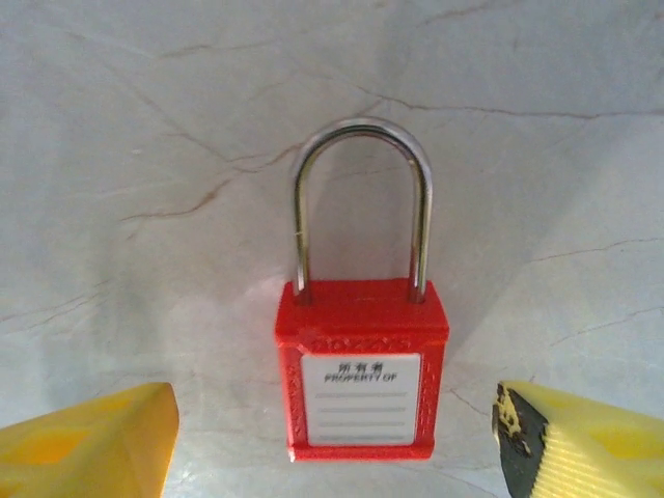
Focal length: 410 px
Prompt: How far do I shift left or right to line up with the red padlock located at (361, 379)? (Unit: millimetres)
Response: Right 7 millimetres

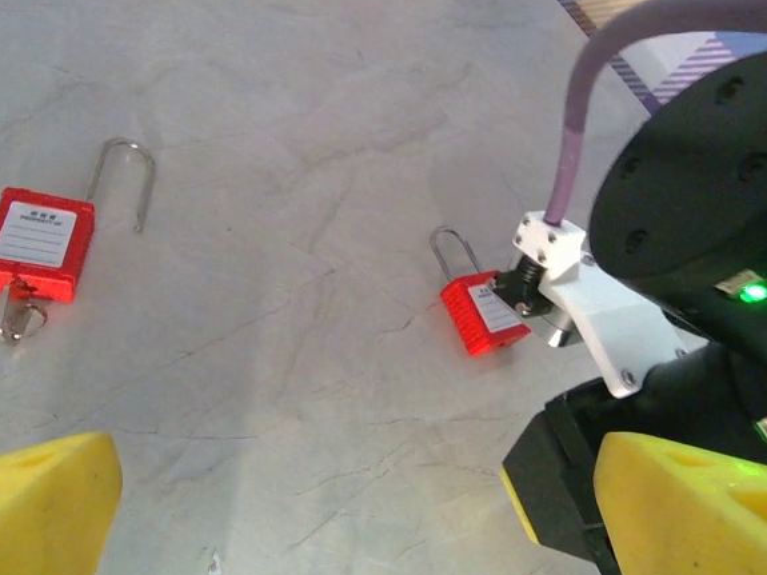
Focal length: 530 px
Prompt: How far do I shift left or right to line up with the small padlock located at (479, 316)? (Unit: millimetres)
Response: Right 74 millimetres

